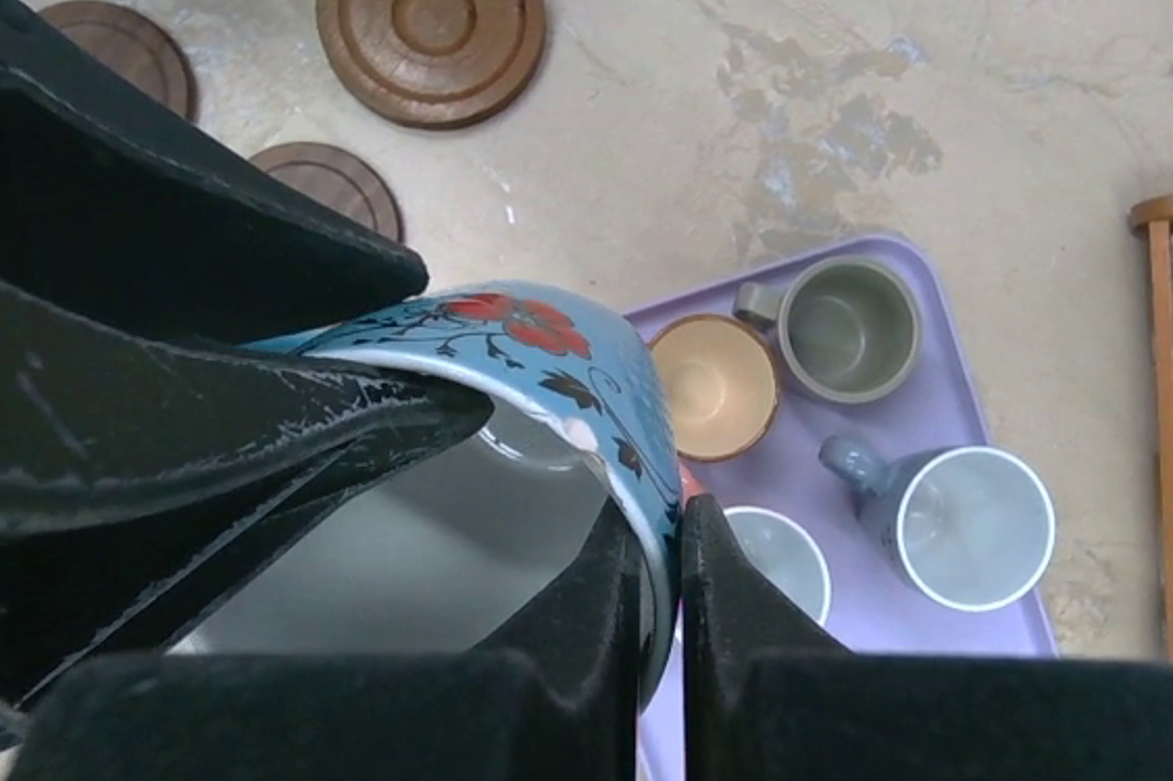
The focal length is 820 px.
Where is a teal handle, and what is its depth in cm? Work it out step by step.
Location: (844, 455)
Endpoints: (825, 440), (888, 489)
Size in the image = √((888 − 825)² + (489 − 440)²) = 80 px
Physical size ≈ 3.4 cm
Distance = focal length × physical size / size in the image = 820 × 3.4 / 80 = 34.9 cm
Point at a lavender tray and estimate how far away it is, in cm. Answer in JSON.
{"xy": [880, 615], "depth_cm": 42.5}
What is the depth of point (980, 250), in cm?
43.5
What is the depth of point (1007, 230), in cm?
43.6
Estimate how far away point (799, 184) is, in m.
0.425
